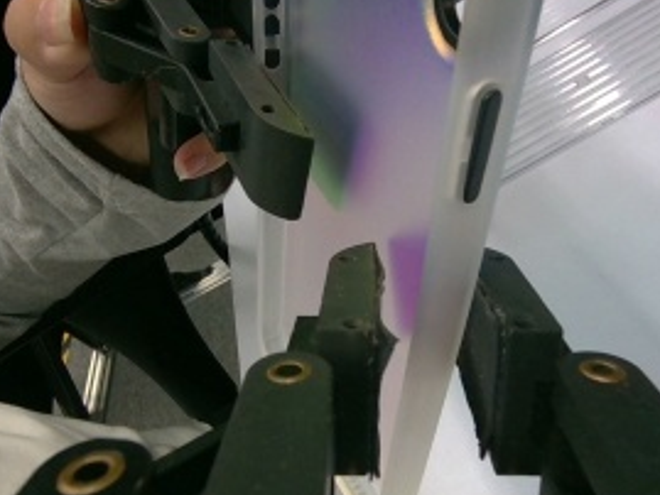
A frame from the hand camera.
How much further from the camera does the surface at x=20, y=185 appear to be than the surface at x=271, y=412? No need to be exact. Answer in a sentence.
The depth of the surface at x=20, y=185 exceeds that of the surface at x=271, y=412 by 8 inches.
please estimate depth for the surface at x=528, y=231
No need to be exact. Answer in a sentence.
The surface at x=528, y=231 has a depth from the camera of 11 inches.
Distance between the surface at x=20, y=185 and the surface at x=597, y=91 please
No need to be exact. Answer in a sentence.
distance from the surface at x=20, y=185 to the surface at x=597, y=91 is roughly 13 inches
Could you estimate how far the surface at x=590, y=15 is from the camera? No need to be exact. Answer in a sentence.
The estimated depth of the surface at x=590, y=15 from the camera is 14 inches.
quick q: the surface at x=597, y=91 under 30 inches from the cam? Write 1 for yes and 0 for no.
1
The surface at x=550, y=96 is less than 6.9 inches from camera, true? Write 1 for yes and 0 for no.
0
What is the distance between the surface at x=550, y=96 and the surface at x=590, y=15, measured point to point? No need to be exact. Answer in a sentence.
The surface at x=550, y=96 and the surface at x=590, y=15 sit about 3 inches from each other.
